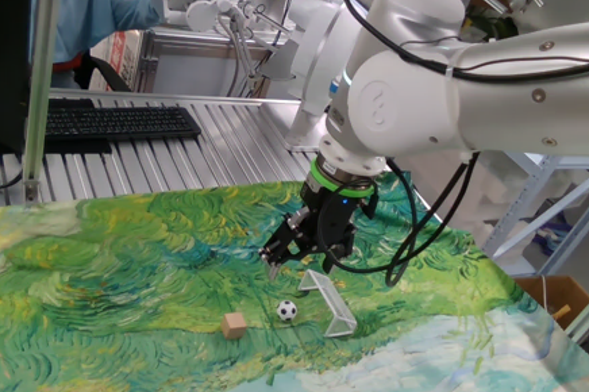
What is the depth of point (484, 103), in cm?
47.9
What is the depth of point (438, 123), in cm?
51.5
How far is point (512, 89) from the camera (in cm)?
46.0
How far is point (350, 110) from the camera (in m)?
0.587
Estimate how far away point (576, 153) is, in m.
0.459
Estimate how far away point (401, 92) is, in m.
0.534
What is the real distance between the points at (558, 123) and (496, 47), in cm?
8.2
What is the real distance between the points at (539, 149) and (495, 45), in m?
0.090
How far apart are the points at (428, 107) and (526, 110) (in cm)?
8.3
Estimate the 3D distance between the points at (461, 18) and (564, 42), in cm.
20.7
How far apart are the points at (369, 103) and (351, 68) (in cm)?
16.8
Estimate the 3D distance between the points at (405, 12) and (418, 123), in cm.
16.9
